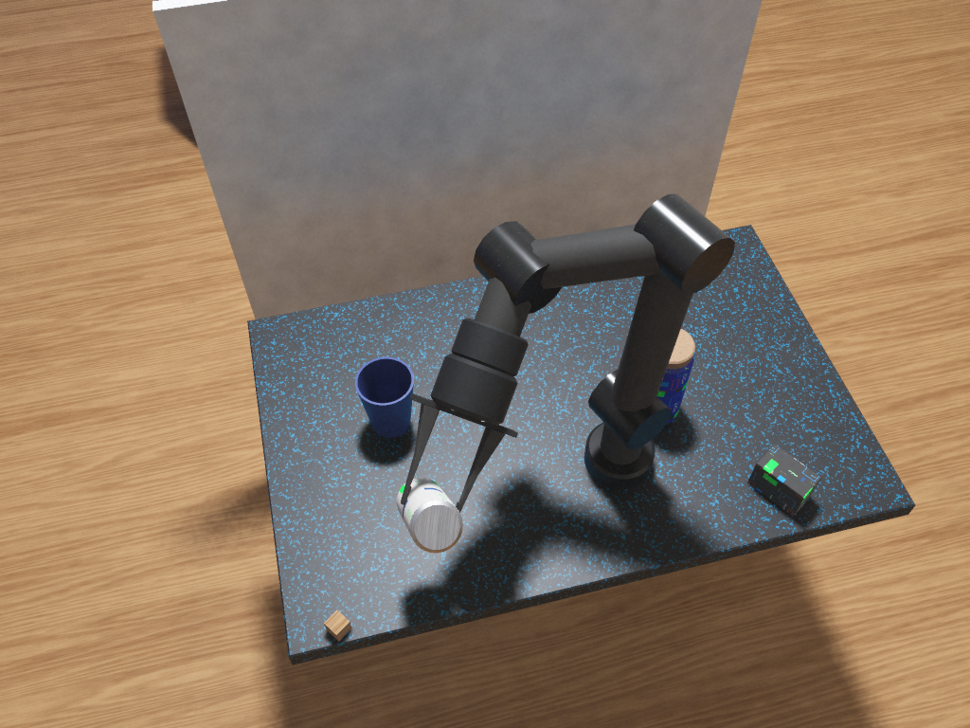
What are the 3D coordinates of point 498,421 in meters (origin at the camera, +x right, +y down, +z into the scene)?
(0.014, 0.059, 0.944)

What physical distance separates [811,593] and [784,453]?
78.5 cm

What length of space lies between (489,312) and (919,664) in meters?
1.290

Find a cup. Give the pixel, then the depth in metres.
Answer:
(386, 389), 1.232 metres

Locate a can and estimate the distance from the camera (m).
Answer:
(430, 516), 0.895 m

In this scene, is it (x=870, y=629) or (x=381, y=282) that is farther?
(x=870, y=629)

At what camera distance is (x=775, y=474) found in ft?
3.734

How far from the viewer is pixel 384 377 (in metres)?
1.215

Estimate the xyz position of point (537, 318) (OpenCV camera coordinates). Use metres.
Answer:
(0.078, -0.068, 1.352)

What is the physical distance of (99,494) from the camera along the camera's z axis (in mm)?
1949

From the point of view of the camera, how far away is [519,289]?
926 millimetres

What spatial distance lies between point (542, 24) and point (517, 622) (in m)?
1.102

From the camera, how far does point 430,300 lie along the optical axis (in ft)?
4.508

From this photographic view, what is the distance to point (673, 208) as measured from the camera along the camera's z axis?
0.878 metres

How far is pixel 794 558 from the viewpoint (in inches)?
73.00

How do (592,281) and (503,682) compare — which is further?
(503,682)

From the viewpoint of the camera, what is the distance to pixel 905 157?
255.7cm

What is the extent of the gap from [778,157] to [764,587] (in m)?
1.289

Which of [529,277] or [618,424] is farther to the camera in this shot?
[618,424]
